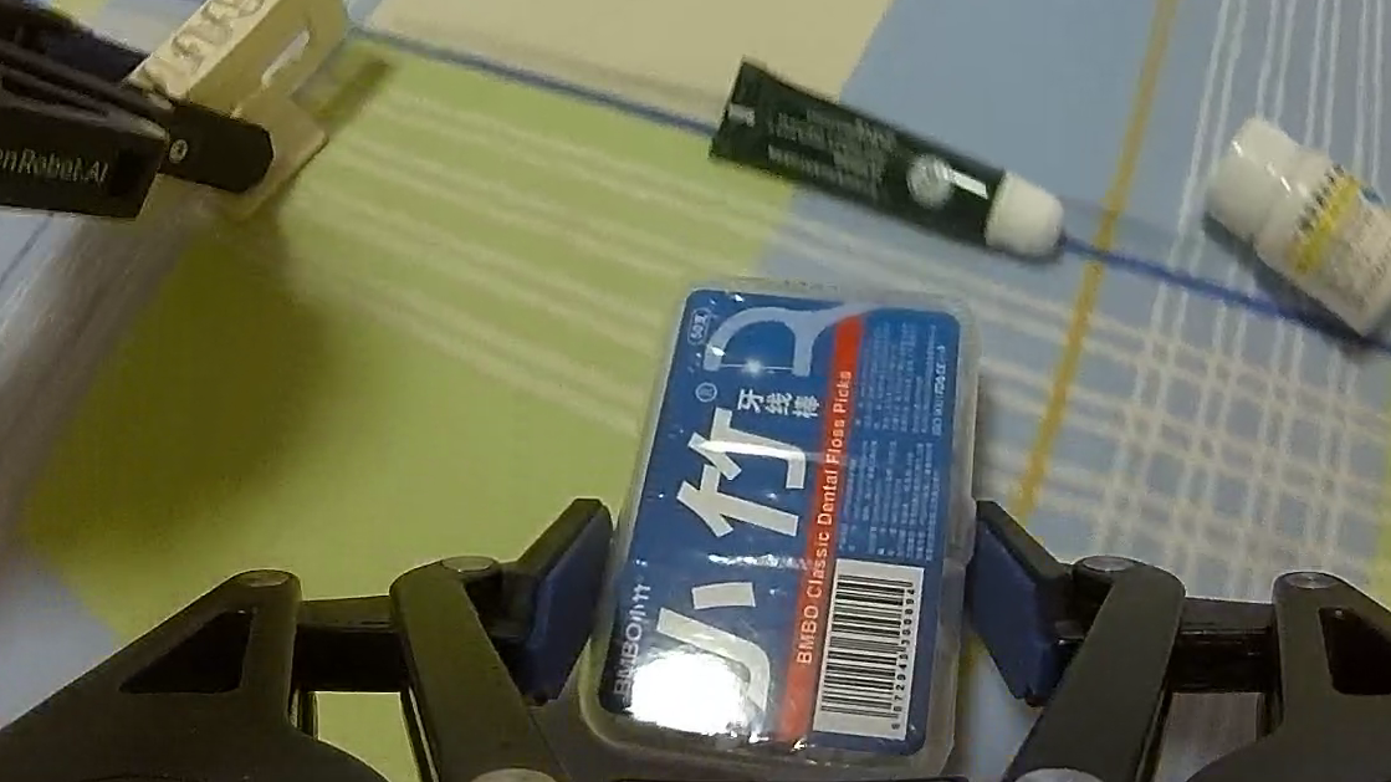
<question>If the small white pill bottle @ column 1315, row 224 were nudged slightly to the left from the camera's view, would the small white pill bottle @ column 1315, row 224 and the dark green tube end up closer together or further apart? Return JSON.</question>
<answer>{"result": "closer together"}</answer>
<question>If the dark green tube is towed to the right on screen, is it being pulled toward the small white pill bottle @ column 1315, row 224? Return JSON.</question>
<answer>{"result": "yes"}</answer>
